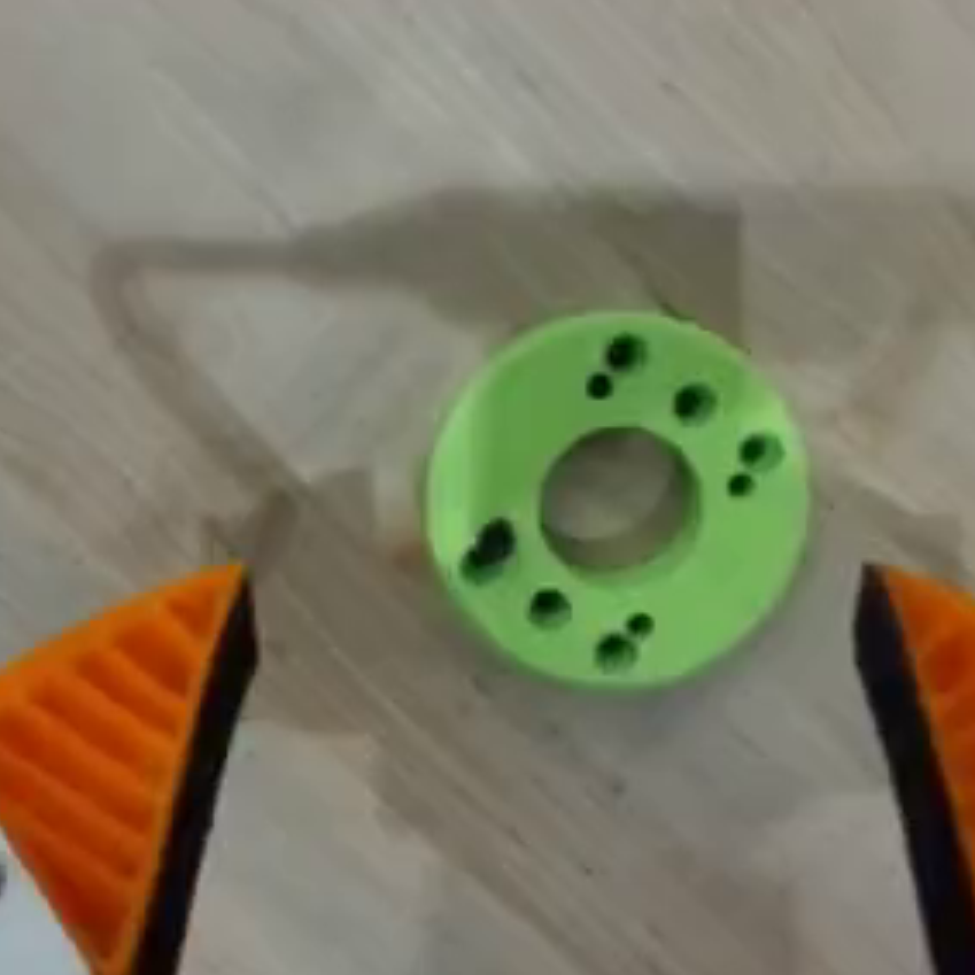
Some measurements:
Operator: How wide is the round lime-green disc, so I know how far to open the claw?
Robot: about 8.5 cm
